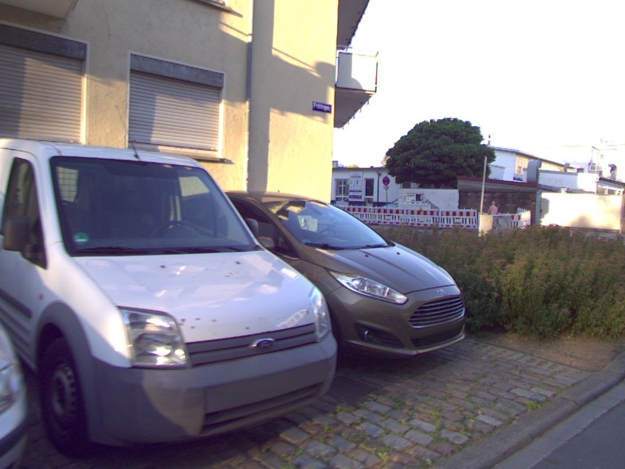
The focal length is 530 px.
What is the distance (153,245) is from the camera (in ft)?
11.5

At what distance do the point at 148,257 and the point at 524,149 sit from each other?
56.4 meters

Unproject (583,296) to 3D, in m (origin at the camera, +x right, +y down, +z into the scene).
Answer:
(3.04, 0.65, 6.42)

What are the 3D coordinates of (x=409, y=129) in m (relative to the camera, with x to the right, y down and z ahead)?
(6.81, -7.21, 38.45)

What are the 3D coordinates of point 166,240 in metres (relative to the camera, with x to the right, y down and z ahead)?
(-1.03, 0.04, 3.67)

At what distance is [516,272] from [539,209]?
93.0 ft

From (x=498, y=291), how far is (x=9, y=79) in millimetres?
7213

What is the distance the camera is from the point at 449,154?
36934mm

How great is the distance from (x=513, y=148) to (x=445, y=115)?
741 inches

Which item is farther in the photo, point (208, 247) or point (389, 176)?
point (389, 176)

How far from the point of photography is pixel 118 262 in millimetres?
3029

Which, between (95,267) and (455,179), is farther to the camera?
(455,179)

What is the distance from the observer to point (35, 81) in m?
7.64

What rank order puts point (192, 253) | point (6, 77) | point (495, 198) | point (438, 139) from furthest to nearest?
point (438, 139)
point (495, 198)
point (6, 77)
point (192, 253)

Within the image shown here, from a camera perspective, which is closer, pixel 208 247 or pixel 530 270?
pixel 208 247

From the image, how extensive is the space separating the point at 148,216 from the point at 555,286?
4.49 m

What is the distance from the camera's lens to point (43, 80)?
7717 mm

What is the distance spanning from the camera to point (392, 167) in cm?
3970

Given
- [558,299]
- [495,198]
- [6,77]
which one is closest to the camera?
[558,299]

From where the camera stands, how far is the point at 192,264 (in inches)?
129

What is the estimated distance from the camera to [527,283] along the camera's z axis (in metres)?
6.31

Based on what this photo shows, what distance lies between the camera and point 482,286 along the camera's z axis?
20.7 feet

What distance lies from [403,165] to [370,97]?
23.8 m
